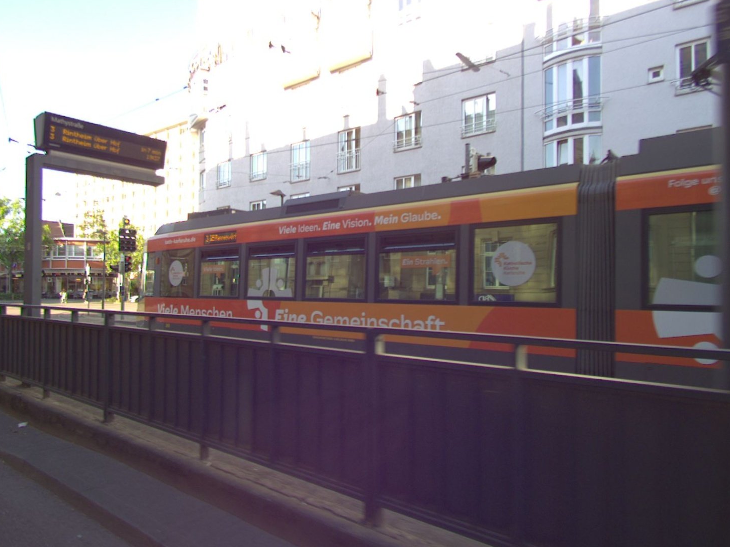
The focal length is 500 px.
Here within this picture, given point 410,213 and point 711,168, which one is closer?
point 711,168

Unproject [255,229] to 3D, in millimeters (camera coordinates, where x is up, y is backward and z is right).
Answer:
(958, -11021, -2453)

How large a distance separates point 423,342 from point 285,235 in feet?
12.4

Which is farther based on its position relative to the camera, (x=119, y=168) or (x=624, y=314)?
(x=624, y=314)

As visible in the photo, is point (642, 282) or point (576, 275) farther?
point (576, 275)

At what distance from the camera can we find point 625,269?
6.88m

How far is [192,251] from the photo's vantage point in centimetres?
1424

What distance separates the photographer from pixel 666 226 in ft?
21.7

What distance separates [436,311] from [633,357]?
2.79 meters

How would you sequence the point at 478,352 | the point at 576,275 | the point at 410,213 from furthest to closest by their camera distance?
the point at 410,213, the point at 478,352, the point at 576,275

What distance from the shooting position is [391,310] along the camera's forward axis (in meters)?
8.86

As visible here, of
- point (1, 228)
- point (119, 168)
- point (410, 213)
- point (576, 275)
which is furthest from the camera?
point (1, 228)

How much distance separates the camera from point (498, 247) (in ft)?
25.7

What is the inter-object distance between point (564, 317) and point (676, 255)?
149 centimetres

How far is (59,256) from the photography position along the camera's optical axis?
66.8 m

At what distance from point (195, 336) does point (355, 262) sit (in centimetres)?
436

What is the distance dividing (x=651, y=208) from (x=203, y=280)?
9311mm

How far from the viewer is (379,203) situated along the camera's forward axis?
939 centimetres

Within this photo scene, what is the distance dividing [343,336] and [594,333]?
4207 mm

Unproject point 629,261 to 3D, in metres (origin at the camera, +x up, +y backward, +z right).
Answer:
(0.14, -6.83, 3.39)

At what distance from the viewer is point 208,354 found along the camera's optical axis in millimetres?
11073

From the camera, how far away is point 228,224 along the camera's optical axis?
38.9 ft

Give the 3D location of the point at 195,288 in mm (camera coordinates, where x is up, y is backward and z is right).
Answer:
(-353, -12195, -4245)
